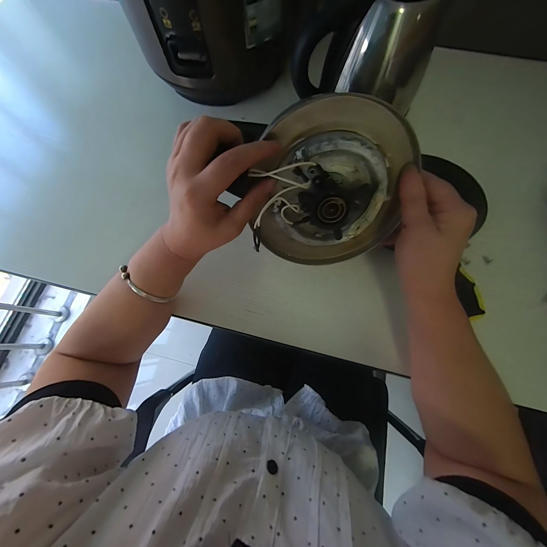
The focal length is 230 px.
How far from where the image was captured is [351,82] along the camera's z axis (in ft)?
1.065

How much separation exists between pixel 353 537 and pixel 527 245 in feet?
1.318

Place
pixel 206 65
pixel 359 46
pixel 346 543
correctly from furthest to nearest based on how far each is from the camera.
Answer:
1. pixel 206 65
2. pixel 359 46
3. pixel 346 543

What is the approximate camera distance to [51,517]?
0.152 m

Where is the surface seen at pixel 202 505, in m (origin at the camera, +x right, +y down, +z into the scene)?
(-0.054, 0.179, 0.179)

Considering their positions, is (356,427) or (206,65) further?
(356,427)

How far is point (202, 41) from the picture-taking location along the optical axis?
0.305 metres

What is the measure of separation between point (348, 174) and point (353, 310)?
0.171m

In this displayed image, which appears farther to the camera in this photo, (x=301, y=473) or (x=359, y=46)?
(x=359, y=46)

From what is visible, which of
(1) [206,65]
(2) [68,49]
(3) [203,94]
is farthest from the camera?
(2) [68,49]

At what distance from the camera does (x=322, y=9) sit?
0.844 feet

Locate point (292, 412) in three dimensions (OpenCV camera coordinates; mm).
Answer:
(36, 264, 440)

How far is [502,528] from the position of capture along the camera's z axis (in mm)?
164

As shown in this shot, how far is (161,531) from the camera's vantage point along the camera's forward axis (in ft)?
0.507

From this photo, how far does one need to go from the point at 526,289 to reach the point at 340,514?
0.350 m

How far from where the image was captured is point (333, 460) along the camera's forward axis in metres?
0.240

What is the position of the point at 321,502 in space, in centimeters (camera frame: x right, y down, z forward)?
(4.1, 19.3, 19.6)

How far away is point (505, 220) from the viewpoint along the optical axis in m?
0.336

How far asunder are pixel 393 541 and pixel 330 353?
0.530 ft

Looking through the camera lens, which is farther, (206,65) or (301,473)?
(206,65)

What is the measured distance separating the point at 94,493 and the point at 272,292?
0.239 m

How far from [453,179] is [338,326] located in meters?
0.254

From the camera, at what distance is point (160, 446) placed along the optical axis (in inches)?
8.96
